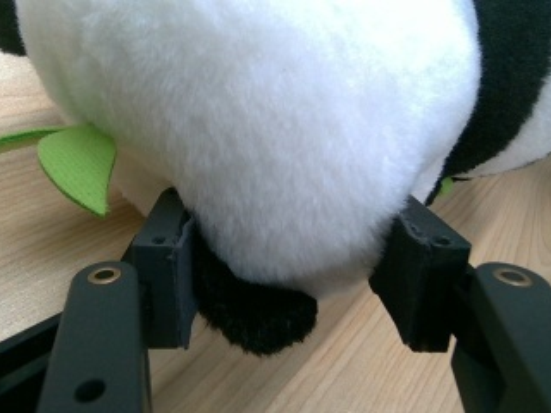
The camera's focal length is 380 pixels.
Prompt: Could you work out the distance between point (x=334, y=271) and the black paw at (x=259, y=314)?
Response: 1.9 cm

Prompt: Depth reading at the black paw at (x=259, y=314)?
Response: 7.9 cm

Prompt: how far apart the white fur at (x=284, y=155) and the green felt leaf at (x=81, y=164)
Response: 4.7 cm

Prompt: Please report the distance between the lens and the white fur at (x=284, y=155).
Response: 7.3 cm

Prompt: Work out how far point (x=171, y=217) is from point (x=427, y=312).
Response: 5.4 cm

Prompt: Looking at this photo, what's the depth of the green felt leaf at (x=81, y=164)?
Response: 8.2 cm

